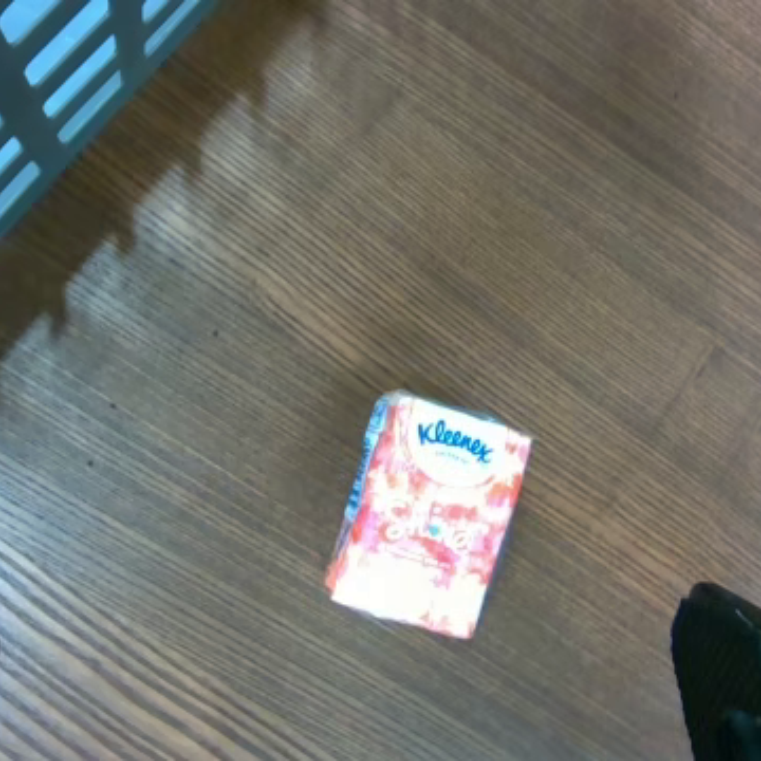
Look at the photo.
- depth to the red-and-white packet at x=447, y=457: 0.236m
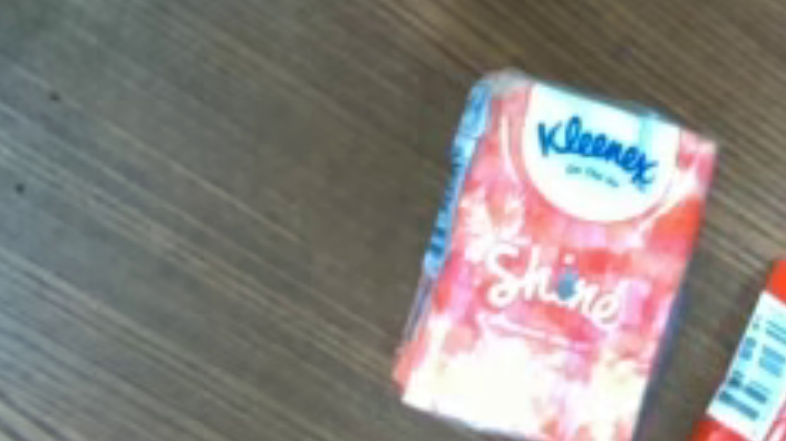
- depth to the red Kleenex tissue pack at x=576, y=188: 0.235m
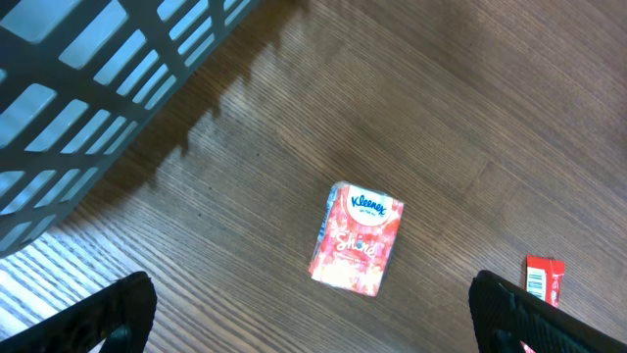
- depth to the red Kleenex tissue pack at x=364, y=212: 0.236m
